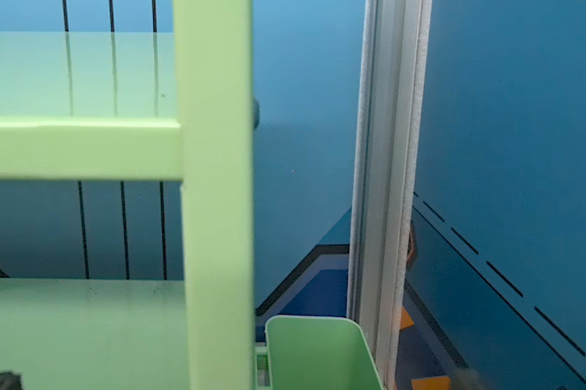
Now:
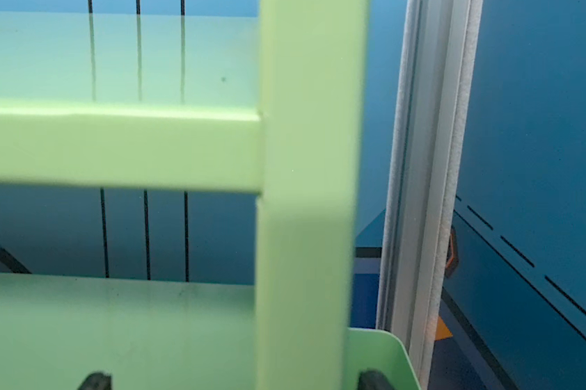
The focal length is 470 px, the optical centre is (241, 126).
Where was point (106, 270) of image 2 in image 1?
[86, 272]
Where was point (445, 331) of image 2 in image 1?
[408, 319]
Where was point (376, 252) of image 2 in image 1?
[344, 248]
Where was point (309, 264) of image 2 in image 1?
[216, 233]
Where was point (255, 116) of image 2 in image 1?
[176, 123]
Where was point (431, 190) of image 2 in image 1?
[391, 188]
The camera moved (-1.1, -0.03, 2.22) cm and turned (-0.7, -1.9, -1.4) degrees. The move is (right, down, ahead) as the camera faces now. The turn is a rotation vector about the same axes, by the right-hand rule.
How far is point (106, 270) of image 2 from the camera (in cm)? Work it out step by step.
Match in image 1: (86, 272)
Lens distortion: small, but non-square pixels can throw off triangulation
Estimated depth ≈ 43.0 cm
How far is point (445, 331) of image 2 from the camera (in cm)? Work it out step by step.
Match in image 1: (408, 319)
Lens distortion: small, but non-square pixels can throw off triangulation
Estimated depth ≈ 38.3 cm
